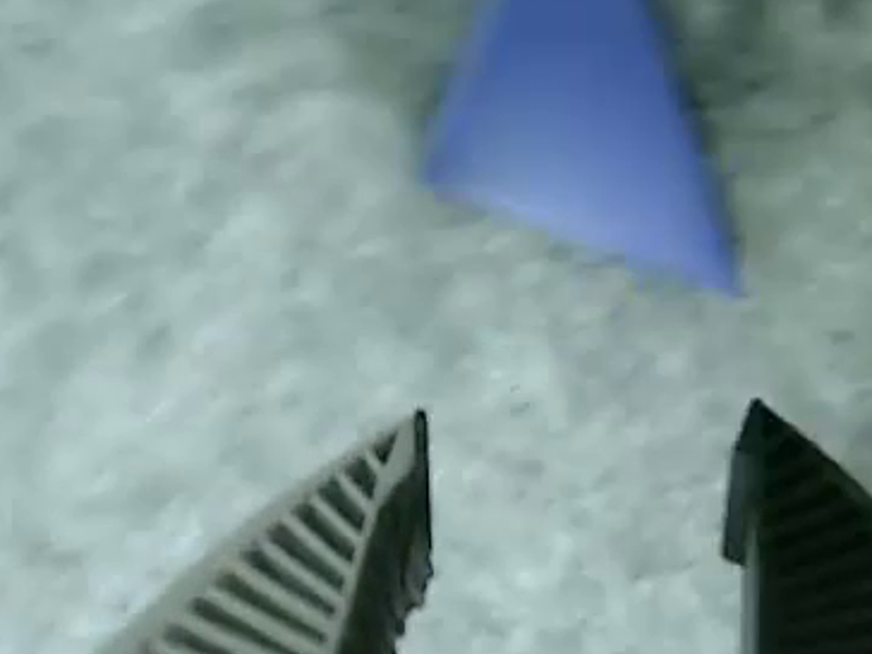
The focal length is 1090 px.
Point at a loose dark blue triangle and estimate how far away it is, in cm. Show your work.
Pixel: (585, 101)
Edges: (436, 119), (661, 43)
Span in the image = √((661 − 436)² + (119 − 43)²) = 237 px
Real span ≈ 3.0 cm
Distance = focal length × real span ÷ span in the image = 1090 × 3.0 ÷ 237 = 13.8 cm
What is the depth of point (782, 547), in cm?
10.2
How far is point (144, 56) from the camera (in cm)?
13.2
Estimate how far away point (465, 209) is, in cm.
14.5
